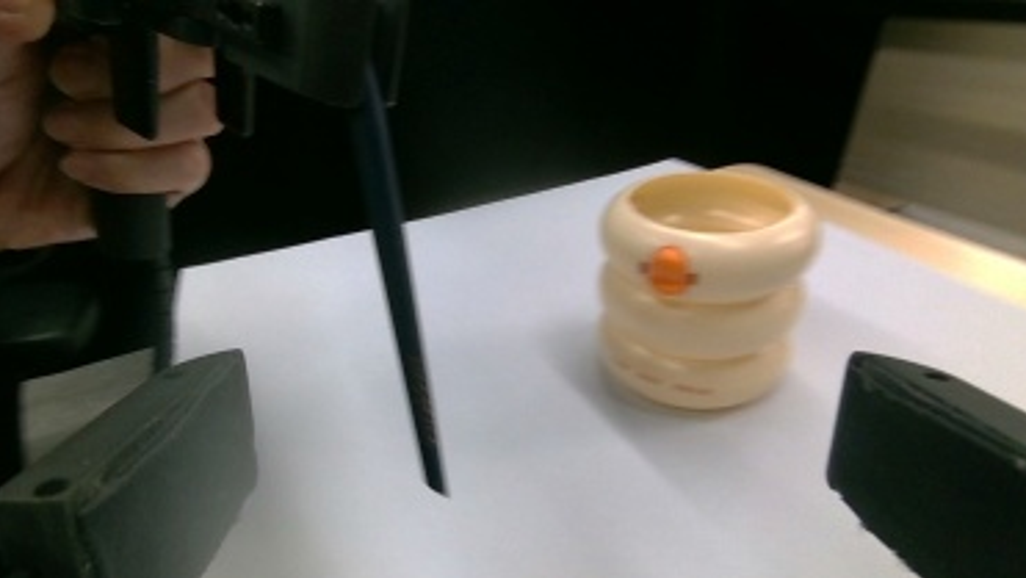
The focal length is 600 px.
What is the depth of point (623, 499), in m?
0.27
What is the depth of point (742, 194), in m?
0.32
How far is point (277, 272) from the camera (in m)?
0.50
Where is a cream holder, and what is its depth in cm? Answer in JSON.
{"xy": [709, 283], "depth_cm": 26.4}
